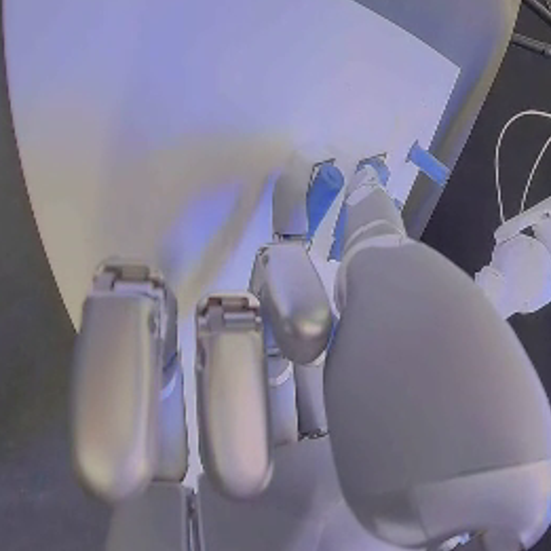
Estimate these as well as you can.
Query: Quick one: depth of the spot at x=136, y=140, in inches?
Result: around 3.1 inches
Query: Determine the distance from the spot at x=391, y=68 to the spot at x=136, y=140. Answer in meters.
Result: around 0.156 meters
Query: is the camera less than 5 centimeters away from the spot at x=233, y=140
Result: no
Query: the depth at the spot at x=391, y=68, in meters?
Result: around 0.154 meters
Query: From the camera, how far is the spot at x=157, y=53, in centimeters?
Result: around 6.9 centimeters
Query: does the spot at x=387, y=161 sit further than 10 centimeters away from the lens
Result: yes
